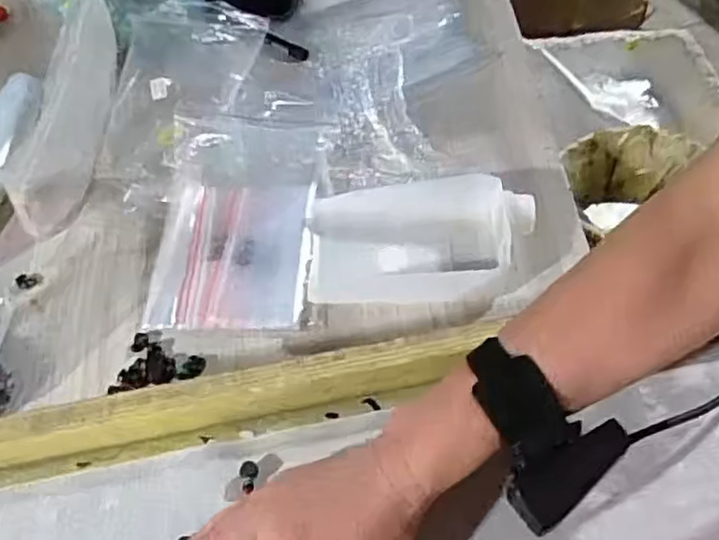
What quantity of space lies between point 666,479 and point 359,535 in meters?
0.197

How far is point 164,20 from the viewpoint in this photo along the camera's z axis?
74.0 centimetres

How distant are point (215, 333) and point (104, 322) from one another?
10.2 cm

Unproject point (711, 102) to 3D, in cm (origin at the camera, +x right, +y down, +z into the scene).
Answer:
(73.3, -34.9, 143.6)

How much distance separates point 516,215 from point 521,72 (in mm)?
507

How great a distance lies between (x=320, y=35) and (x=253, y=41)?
84 millimetres

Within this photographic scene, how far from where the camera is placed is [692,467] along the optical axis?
0.421 m

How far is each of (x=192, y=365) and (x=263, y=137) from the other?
0.779ft

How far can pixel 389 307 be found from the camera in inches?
23.31

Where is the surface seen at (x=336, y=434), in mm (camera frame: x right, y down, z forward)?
(-15, 106, 447)

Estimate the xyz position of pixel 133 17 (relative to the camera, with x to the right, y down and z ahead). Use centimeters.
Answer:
(-23.5, -26.3, 71.9)

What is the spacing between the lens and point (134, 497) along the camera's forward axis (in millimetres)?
433

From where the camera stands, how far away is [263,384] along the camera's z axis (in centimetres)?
42.8

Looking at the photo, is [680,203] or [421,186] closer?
[680,203]

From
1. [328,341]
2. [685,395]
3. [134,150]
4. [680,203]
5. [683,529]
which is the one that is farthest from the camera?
[134,150]

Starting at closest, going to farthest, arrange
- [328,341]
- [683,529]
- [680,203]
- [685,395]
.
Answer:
[680,203], [683,529], [685,395], [328,341]

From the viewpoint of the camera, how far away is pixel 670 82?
1447mm

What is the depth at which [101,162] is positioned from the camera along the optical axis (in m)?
0.674

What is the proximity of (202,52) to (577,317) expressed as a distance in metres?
0.524

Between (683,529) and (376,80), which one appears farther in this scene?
(376,80)

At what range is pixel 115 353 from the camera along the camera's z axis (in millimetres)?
596

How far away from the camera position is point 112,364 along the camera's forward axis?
591 mm

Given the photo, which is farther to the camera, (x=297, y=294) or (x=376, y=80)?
(x=376, y=80)
